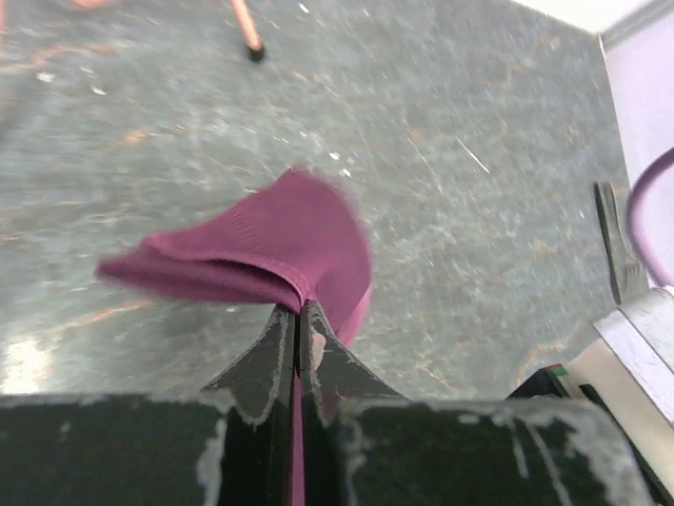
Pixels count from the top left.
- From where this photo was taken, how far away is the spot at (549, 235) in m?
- approx. 0.712m
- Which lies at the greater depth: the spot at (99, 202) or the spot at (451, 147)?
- the spot at (451, 147)
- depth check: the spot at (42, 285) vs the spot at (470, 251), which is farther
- the spot at (470, 251)
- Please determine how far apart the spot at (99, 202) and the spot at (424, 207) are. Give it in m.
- approx. 0.390m
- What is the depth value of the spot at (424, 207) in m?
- approx. 0.607m
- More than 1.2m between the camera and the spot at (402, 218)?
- no
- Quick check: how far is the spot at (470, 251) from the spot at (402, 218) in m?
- approx. 0.113m
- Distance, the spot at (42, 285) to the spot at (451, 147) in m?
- approx. 0.530m
